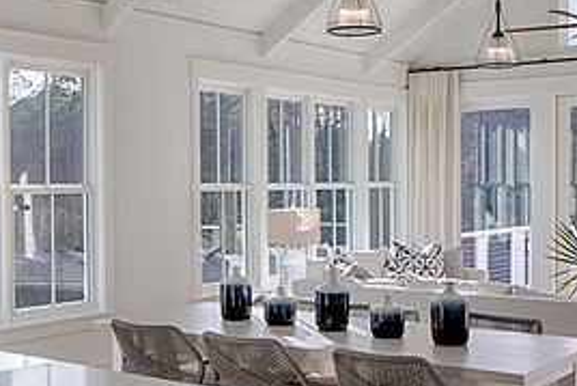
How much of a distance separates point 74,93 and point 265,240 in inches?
84.5

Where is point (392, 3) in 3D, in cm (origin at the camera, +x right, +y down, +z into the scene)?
(85, -154, 872)

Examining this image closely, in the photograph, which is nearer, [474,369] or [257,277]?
[474,369]

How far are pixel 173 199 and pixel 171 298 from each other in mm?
670

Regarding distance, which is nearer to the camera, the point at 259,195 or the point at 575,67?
the point at 259,195

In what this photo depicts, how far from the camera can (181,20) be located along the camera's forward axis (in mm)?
7025

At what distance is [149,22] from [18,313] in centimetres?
210

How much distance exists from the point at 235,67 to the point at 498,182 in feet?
11.0

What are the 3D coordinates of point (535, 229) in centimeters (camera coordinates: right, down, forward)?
(224, 34, 952)

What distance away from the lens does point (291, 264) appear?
785cm

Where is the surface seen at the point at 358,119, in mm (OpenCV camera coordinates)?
(616, -640, 9301)

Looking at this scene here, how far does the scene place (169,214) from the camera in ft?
22.7

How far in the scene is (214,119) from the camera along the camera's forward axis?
7543 millimetres

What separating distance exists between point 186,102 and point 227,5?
73 cm

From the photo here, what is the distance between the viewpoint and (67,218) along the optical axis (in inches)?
247

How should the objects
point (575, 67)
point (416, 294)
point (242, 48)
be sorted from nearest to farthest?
point (416, 294), point (242, 48), point (575, 67)

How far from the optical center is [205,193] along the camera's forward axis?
7.41 metres

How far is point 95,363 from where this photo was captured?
640cm

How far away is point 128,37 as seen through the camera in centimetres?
660

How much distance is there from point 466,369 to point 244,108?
436cm

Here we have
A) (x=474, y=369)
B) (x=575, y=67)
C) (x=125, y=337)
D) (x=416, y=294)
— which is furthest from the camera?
(x=575, y=67)

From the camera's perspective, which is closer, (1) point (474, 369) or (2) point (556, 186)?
(1) point (474, 369)

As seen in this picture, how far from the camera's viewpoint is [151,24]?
678cm
